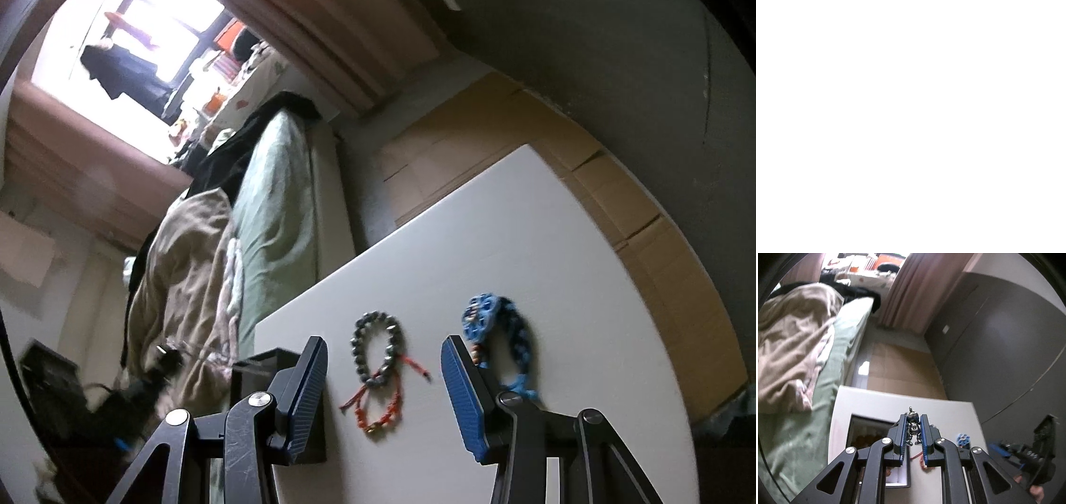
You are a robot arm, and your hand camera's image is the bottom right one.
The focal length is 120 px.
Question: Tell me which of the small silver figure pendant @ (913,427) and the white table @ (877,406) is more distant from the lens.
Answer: white table

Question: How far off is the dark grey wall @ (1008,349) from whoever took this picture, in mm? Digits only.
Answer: 540

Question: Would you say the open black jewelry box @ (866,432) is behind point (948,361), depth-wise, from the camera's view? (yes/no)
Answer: No.

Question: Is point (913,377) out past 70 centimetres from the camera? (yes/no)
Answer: Yes.

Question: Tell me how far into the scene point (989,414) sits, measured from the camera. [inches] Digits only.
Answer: 25.1

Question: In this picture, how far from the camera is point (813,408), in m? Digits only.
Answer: 0.189

